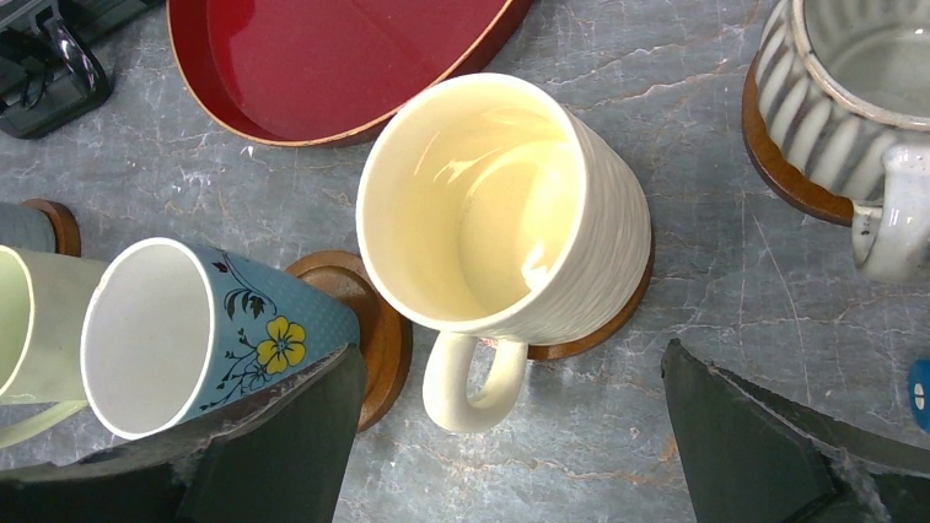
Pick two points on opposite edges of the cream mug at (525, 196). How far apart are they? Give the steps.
Physical span ~ 9.1 cm
Edge pixels: (398, 312), (595, 134)
Span in pixels = sqrt((595 - 398)**2 + (312 - 134)**2) = 266 px
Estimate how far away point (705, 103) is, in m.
0.25
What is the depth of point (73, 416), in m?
0.40
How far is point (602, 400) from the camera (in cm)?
25.2
